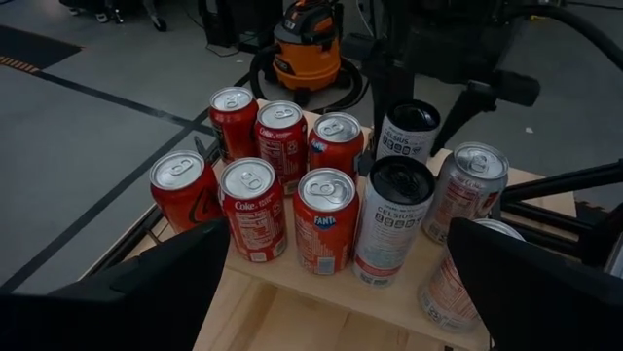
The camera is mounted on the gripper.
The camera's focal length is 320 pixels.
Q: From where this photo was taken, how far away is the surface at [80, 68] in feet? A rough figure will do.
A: approx. 8 ft
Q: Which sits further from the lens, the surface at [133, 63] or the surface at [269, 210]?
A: the surface at [133, 63]
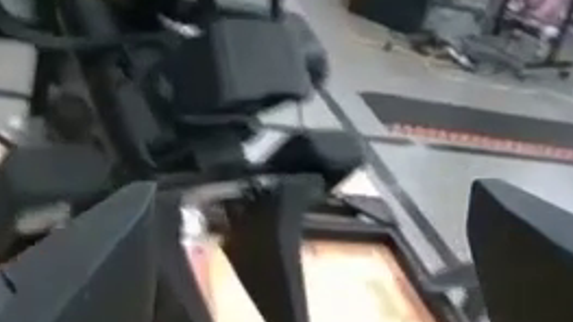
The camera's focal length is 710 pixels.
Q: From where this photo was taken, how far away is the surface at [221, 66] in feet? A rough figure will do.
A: approx. 1 ft
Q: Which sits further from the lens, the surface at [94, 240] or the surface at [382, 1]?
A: the surface at [382, 1]
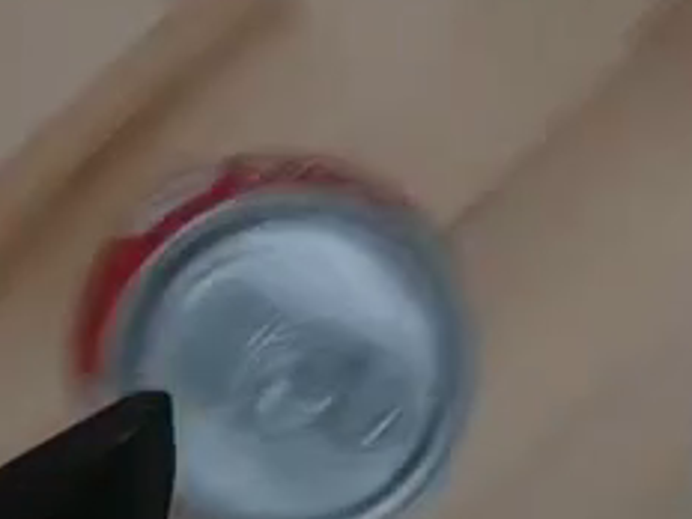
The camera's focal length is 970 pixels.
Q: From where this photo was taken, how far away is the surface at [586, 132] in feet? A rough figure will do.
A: approx. 1 ft
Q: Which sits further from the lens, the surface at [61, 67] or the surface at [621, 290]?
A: the surface at [621, 290]
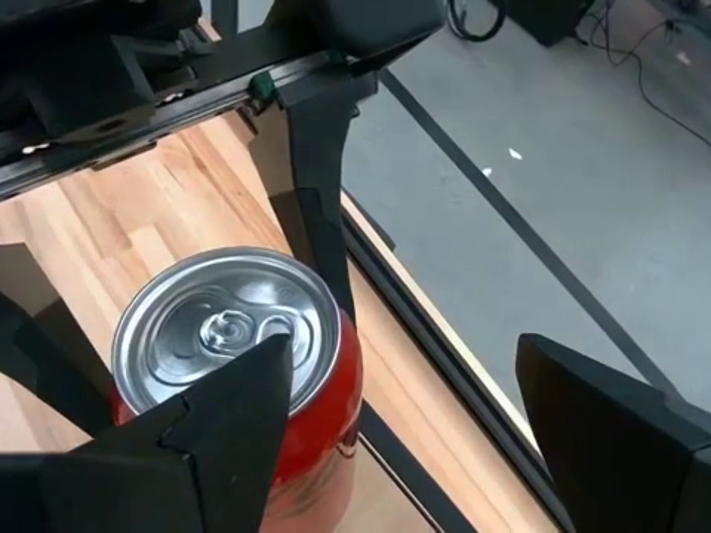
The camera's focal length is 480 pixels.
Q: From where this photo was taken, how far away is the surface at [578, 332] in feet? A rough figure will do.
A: approx. 5 ft
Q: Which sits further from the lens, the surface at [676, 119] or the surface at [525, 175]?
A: the surface at [676, 119]
